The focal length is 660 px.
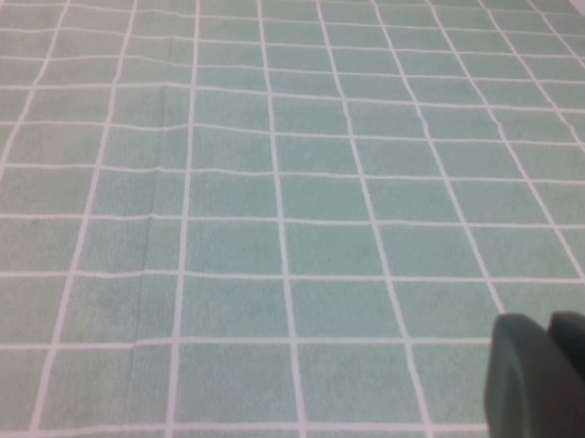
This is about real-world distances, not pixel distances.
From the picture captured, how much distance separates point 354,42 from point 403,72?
53 millimetres

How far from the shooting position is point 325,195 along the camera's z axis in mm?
372

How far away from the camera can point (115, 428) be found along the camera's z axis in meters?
0.248

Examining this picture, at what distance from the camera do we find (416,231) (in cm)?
35.6

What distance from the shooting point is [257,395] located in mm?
265

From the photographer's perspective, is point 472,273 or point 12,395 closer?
point 12,395

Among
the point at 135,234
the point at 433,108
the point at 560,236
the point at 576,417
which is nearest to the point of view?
the point at 576,417

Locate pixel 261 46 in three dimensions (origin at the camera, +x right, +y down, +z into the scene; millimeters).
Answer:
(-24, -130, 502)

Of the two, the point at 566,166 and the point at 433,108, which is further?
the point at 433,108

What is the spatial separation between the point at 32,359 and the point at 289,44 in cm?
32.3

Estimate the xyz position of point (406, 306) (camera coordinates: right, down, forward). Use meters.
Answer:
(0.054, 0.042, 0.312)

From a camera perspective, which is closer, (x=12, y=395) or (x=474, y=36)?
(x=12, y=395)

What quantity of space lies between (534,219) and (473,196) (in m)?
0.036

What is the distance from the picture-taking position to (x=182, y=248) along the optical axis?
1.074 feet

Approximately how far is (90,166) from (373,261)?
16.7cm

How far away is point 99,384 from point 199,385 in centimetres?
3.9

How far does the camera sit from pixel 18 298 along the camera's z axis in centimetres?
29.3

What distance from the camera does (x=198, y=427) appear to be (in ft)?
0.825

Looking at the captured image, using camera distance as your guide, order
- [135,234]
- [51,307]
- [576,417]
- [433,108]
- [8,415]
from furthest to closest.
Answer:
1. [433,108]
2. [135,234]
3. [51,307]
4. [8,415]
5. [576,417]

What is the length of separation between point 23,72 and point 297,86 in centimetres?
18.2

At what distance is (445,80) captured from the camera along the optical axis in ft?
1.603

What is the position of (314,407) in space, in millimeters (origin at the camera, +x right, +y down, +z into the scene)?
(9, 76, 264)

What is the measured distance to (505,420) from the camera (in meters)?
0.109
